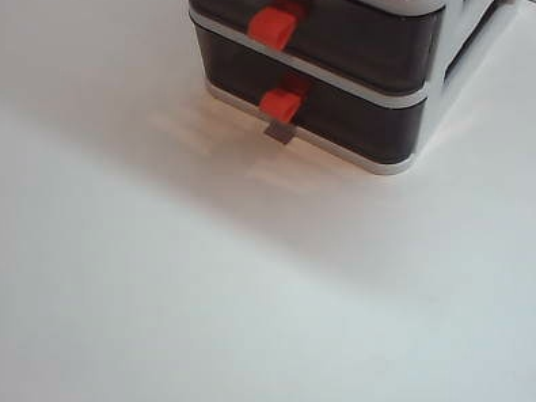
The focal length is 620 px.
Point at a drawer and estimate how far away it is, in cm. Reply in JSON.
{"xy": [381, 135], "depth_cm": 30.0}
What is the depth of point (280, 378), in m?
0.27
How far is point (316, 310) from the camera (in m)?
0.28
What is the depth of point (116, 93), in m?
0.35
